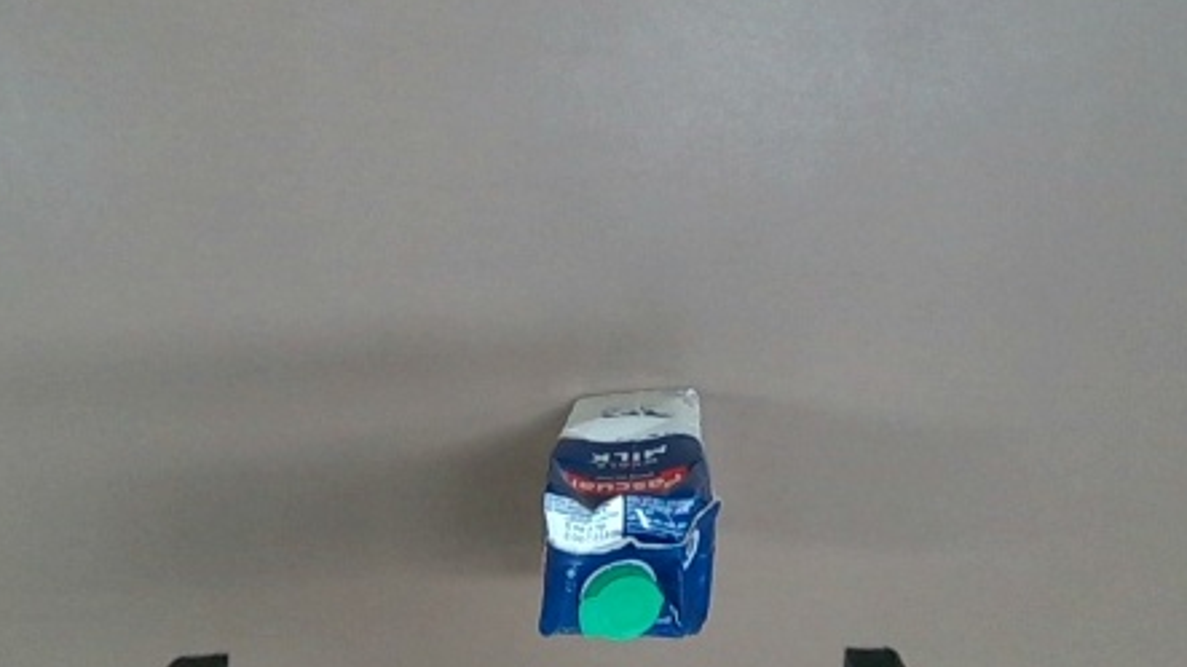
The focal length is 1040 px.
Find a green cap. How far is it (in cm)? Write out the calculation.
Location: (612, 601)
Edges: (580, 602), (665, 602)
Size in the image = 665 - 580 = 85 px
Physical size ~ 3.5 cm
Depth = focal length * physical size / size in the image = 1040 * 3.5 / 85 = 42.8 cm
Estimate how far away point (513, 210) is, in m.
0.602
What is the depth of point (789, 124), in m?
0.594
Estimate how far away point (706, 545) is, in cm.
43.8
